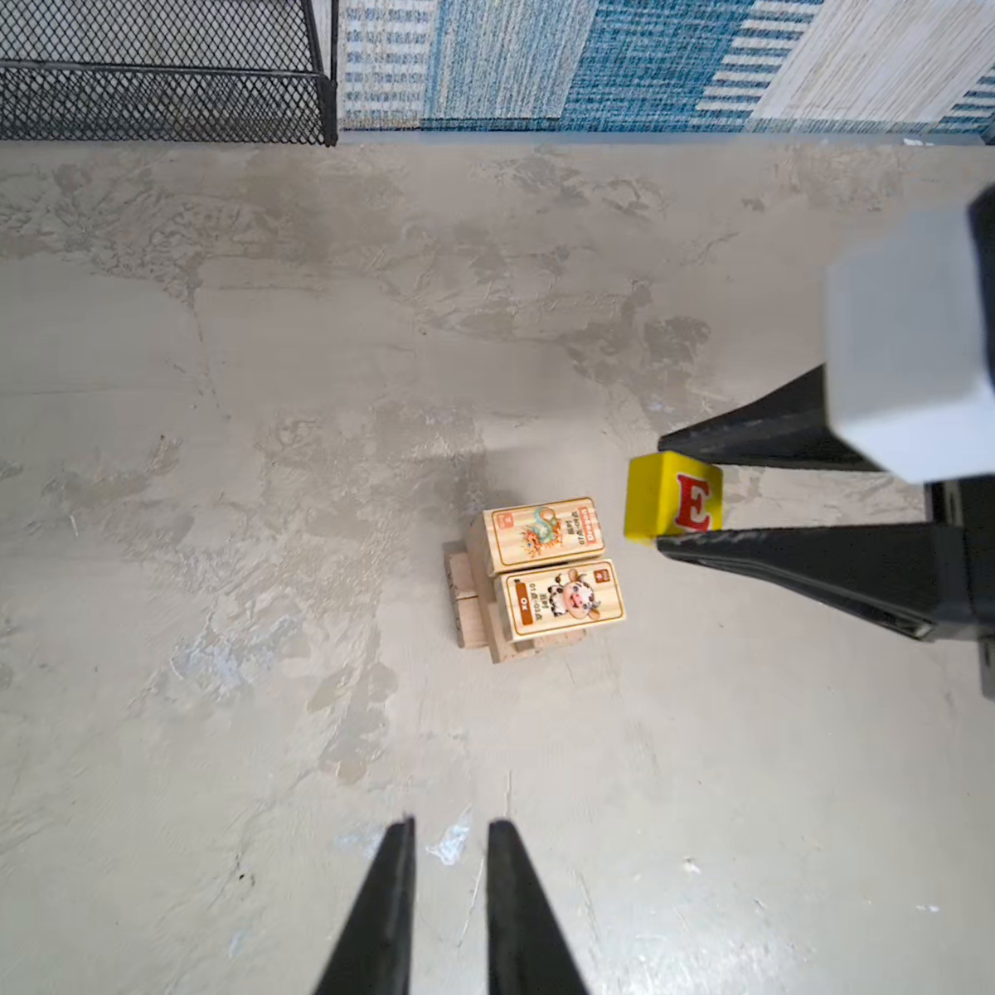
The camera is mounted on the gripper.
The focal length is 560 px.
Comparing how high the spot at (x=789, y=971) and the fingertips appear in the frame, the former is lower.
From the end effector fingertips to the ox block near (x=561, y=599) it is 18.2 cm.
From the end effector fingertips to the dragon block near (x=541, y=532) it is 19.1 cm.
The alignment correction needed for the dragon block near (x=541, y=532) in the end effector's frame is 4.6 cm right and 5.9 cm down.
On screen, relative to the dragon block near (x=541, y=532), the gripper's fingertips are lower.
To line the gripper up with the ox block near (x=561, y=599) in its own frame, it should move 5.4 cm right and 8.0 cm down.
